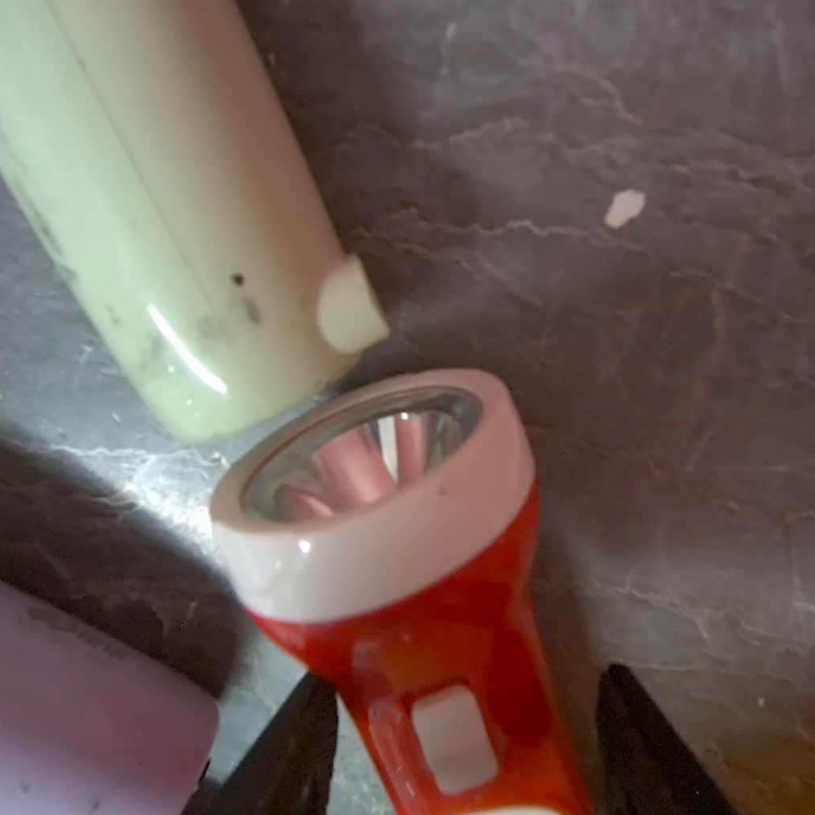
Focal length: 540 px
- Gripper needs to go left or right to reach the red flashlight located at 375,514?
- Looks like left.
